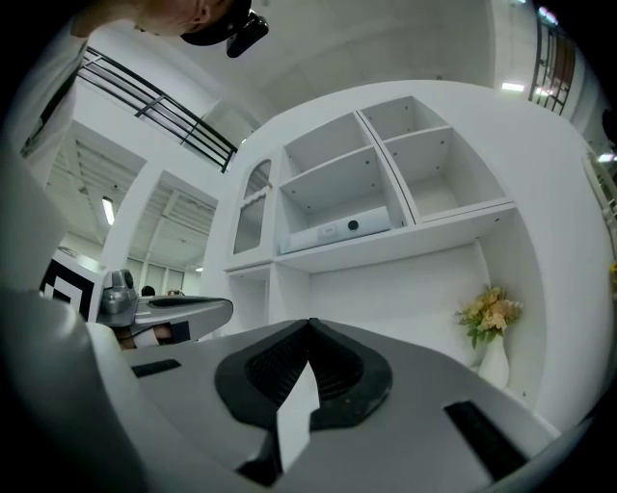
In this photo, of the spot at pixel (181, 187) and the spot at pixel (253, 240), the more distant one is the spot at pixel (181, 187).
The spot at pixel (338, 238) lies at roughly 36.4 centimetres from the camera.
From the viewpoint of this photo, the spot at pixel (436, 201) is 45.5 centimetres away.
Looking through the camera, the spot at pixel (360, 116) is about 48.4 centimetres away.
